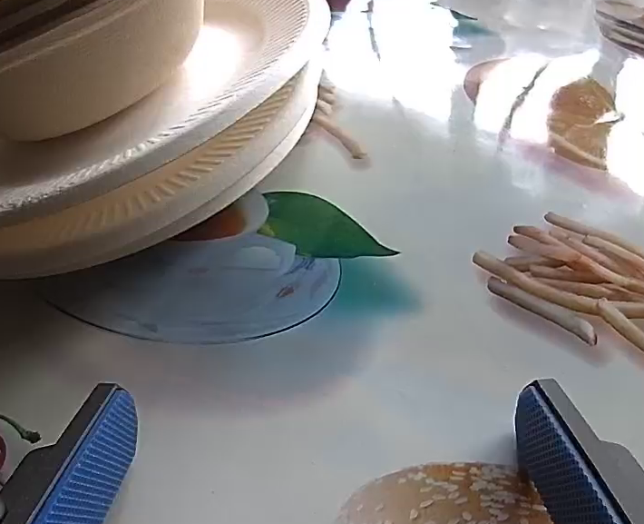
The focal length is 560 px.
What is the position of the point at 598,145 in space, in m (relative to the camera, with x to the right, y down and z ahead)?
(0.101, -0.042, 0.183)

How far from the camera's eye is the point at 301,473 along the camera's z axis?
0.375 ft

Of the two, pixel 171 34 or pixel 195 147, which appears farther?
pixel 171 34

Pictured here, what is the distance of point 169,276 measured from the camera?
153 millimetres

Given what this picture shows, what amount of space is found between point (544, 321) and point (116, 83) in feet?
0.461

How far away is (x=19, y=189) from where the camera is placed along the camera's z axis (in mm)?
144

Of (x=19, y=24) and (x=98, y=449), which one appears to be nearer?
(x=98, y=449)

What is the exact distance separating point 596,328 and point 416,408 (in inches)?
2.12

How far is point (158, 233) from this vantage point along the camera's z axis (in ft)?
0.476

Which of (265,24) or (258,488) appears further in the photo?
(265,24)

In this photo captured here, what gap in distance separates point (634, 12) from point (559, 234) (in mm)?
213

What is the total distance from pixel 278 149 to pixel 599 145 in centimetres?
11.7

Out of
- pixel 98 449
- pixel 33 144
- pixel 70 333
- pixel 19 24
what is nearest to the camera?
pixel 98 449

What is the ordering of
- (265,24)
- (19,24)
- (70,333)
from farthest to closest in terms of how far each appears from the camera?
(265,24) → (70,333) → (19,24)

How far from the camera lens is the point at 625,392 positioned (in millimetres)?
121

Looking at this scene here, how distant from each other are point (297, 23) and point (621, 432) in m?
0.159

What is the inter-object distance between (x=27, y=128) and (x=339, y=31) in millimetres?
152

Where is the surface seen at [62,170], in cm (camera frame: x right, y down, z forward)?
(-8.0, -2.8, 15.7)

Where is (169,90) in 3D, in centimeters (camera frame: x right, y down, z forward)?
(-5.2, -5.7, 17.7)

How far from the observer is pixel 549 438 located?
95 mm

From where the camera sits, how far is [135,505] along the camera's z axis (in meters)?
0.109

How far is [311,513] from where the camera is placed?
0.108 metres

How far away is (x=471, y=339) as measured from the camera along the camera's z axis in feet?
0.443
